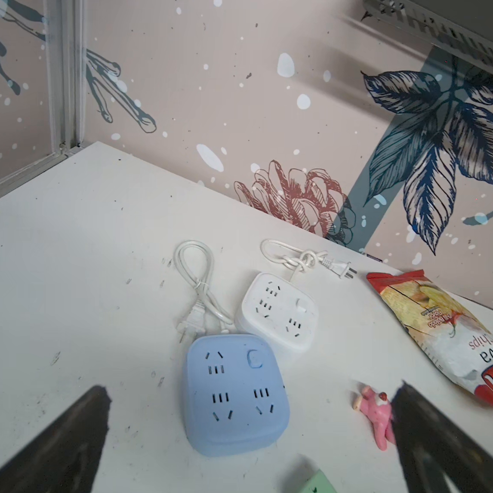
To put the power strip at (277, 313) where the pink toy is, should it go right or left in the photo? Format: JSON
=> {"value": "right"}
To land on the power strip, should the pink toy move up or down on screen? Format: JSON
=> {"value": "up"}
